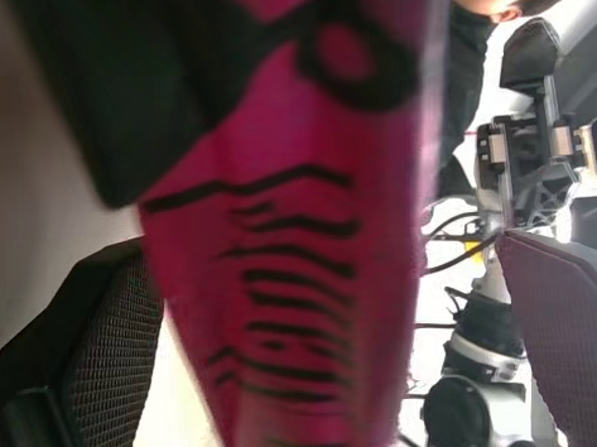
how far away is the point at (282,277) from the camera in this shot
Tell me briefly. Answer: 62 mm.
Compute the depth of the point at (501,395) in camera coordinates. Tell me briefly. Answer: Maybe 371 mm.
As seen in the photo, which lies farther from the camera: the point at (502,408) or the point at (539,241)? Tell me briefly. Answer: The point at (502,408), by depth.
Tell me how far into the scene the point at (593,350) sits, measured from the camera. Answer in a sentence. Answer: That's 71 mm.
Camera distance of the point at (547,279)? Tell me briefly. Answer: About 84 mm from the camera.
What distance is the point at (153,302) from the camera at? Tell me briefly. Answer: Close to 83 mm.
